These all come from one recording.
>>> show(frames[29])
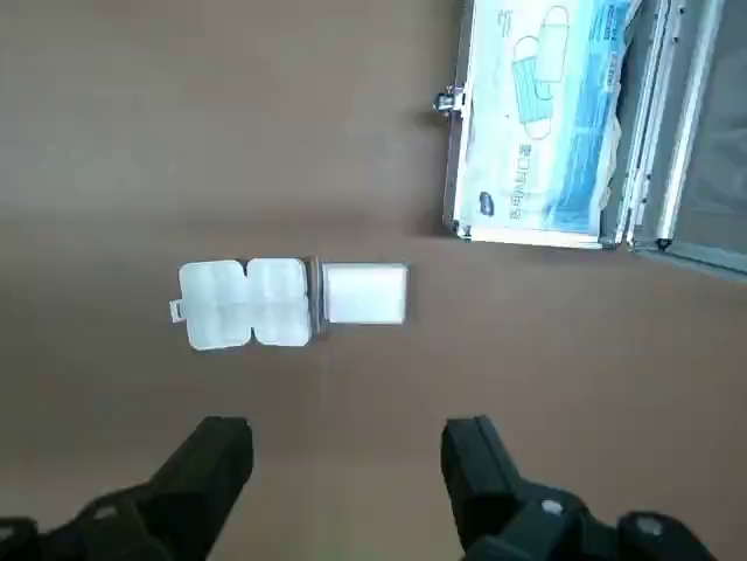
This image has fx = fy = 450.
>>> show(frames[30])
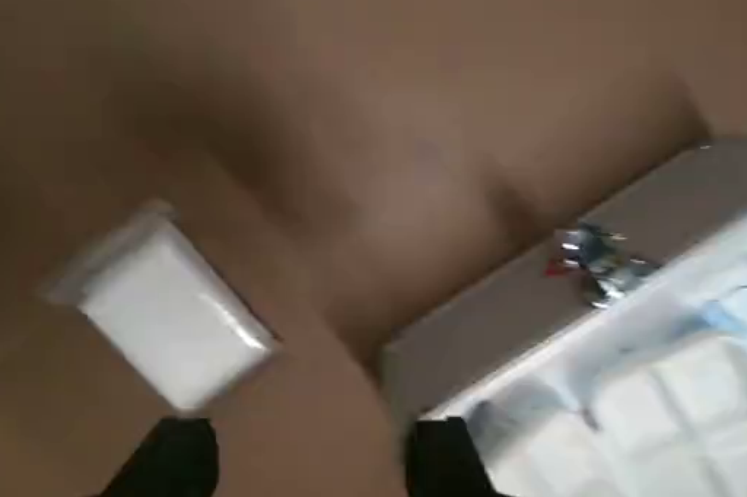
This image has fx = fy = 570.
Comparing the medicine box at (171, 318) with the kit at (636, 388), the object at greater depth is the medicine box.
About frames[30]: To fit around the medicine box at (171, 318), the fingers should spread 73 millimetres.
